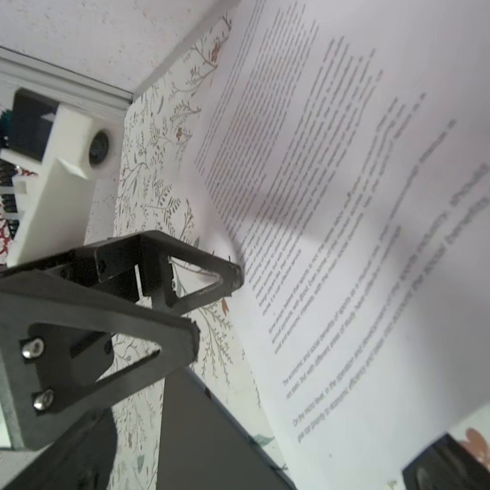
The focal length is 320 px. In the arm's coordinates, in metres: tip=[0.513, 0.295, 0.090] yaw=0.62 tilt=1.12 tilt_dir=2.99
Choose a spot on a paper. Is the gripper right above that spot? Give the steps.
Paper: at (451, 155)
Spot straight below the gripper: (387, 395)
Offset right in the image ≈ 0.038 m
Offset up in the image ≈ 0.084 m
Image right, in the arm's axes = (cos(yaw), sin(yaw)) = (cos(0.62), sin(0.62)) = (0.814, 0.581)
Image up, in the arm's axes = (-sin(yaw), cos(yaw)) = (-0.581, 0.814)
Move = offset right × image right + offset up × image up = 0.038 × (0.814, 0.581) + 0.084 × (-0.581, 0.814) = (-0.018, 0.090) m
Target = tip + move = (0.513, 0.295) + (-0.018, 0.090) = (0.495, 0.385) m
Length of the move = √((-0.018)² + 0.090²) = 0.092 m
Lined up (within 0.02 m)? 0.092 ≥ 0.02, so no
